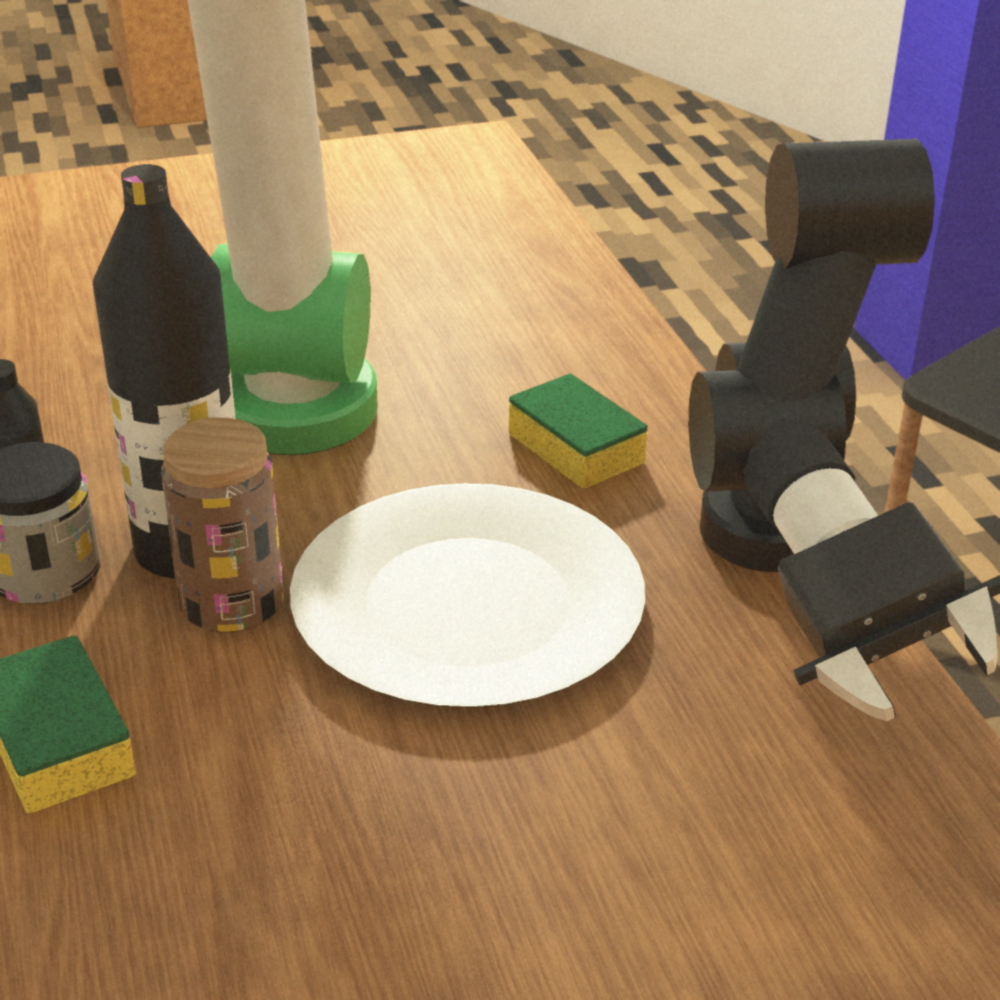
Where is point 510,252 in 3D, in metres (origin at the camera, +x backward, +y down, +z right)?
(-1.675, -0.257, 0.011)

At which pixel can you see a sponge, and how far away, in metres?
(577, 430), 1.329 metres

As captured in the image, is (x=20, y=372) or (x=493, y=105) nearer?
(x=20, y=372)

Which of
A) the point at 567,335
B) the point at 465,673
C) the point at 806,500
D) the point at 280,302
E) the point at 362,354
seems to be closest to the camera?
the point at 806,500

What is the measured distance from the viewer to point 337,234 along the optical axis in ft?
5.593

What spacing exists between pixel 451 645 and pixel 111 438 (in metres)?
0.404

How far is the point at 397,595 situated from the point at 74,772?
283 millimetres

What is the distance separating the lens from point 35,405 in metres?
1.266

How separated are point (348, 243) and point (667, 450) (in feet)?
1.603

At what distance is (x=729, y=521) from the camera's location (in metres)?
1.234

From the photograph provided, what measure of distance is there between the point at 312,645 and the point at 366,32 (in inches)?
154.11

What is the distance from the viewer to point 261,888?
0.981 metres

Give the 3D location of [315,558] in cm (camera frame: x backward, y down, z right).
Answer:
(-122.3, 4.4, -14.0)

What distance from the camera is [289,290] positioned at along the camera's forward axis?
4.248 ft

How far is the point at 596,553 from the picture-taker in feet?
4.055

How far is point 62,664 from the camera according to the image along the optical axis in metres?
1.086

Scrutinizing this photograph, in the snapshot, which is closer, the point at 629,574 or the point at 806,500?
the point at 806,500

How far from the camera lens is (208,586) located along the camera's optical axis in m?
1.145
